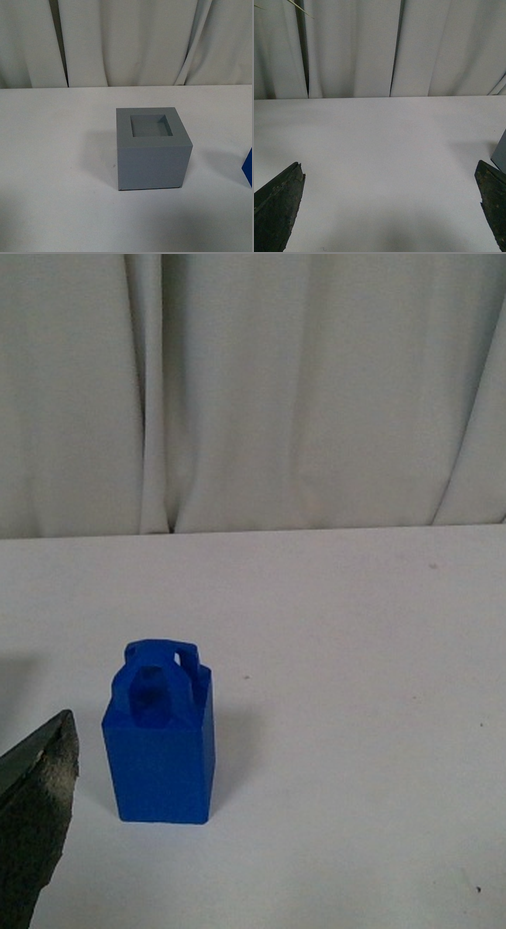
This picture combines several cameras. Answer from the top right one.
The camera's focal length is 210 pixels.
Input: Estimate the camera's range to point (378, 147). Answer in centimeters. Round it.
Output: 39 centimeters.
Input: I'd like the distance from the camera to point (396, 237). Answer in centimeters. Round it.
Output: I'd estimate 25 centimeters.
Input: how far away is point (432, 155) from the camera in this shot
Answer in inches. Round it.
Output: It's about 15 inches away.
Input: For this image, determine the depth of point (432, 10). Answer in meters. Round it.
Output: I'd estimate 0.43 meters.
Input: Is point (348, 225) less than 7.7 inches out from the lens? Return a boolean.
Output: False
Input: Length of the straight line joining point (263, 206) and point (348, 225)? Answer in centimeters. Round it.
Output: That's roughly 22 centimeters.
